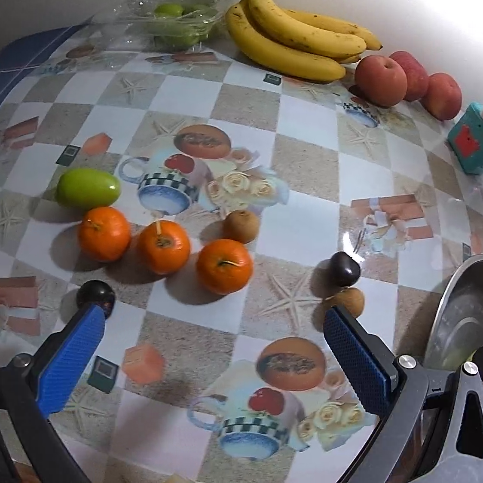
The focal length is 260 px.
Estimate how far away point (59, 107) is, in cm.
25.8
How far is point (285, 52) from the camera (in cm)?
26.1
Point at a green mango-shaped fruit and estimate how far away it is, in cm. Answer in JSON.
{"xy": [84, 189], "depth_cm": 18.0}
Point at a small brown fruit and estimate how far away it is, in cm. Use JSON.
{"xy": [241, 224], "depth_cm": 18.3}
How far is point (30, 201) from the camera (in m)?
0.211
